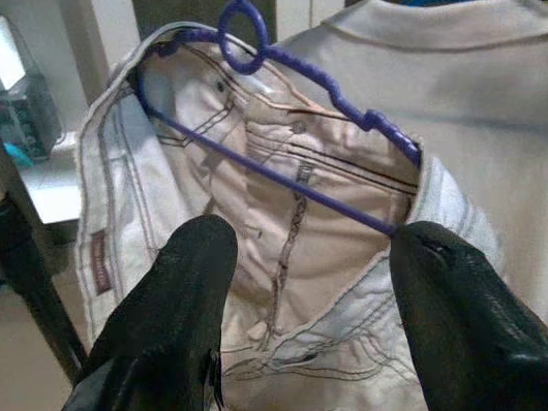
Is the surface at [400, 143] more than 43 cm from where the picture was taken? No
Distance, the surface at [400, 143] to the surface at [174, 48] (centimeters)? 16.4 cm
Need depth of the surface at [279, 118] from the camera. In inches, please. 10.2 in
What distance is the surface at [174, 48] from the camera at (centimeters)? 27.6 cm
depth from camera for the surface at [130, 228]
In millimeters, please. 278 mm
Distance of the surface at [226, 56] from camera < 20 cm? No
